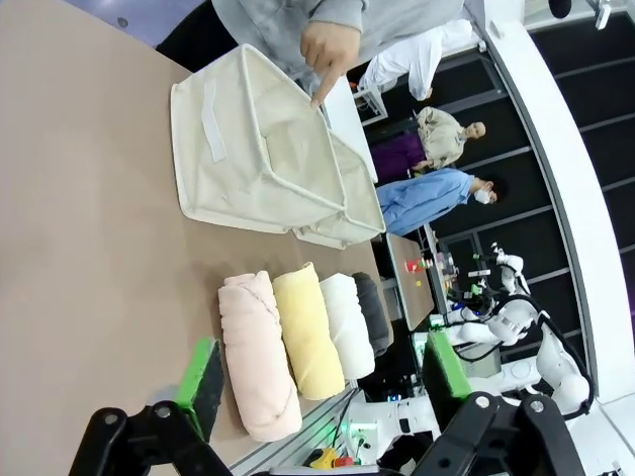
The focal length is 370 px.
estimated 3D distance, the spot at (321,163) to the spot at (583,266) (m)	4.3
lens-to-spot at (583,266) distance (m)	3.5
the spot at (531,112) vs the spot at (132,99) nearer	spot at (132,99)
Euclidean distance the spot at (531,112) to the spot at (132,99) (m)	4.9
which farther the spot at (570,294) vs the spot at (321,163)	spot at (570,294)
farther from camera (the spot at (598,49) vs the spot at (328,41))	spot at (598,49)
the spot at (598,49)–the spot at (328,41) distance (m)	5.5
